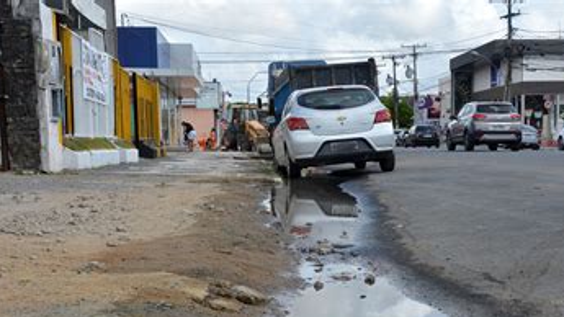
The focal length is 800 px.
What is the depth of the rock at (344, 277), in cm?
633.4
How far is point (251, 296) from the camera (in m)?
5.295
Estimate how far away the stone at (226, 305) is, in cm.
495.7
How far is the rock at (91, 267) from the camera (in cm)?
561.7
